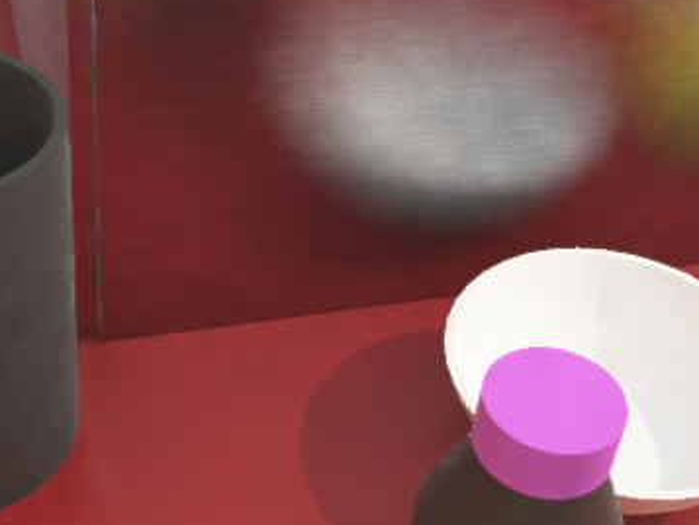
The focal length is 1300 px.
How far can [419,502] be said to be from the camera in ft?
0.928

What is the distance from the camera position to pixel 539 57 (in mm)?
415

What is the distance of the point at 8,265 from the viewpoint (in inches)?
13.06

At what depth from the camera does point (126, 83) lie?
377 millimetres

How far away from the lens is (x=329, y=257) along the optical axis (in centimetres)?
44.5

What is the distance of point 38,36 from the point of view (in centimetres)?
46.7

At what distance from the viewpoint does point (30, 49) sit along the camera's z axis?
51.2cm

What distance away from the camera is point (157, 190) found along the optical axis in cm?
40.5
